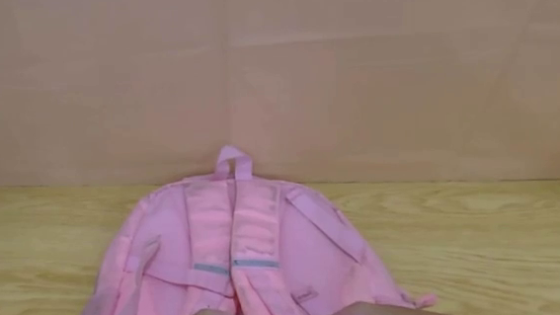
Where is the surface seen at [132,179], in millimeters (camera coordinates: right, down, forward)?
(-236, 40, 746)

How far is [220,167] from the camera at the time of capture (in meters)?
0.694

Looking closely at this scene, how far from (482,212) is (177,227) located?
16.58 inches

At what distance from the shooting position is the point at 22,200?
2.317ft

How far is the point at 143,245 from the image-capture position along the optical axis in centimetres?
59.6

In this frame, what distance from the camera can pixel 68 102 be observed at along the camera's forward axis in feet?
1.923

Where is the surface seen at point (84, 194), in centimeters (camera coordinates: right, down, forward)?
(-31.8, 7.0, 73.3)

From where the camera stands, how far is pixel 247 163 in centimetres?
71.6

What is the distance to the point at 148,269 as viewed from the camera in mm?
565

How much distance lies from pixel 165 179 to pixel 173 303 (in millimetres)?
285

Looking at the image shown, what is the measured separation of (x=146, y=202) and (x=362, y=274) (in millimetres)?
294

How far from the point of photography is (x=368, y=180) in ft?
2.571

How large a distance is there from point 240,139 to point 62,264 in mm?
325

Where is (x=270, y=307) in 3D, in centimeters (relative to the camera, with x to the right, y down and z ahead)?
(-1.1, 17.7, 51.6)

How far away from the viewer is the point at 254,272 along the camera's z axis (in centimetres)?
55.6

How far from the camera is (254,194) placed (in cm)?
68.4
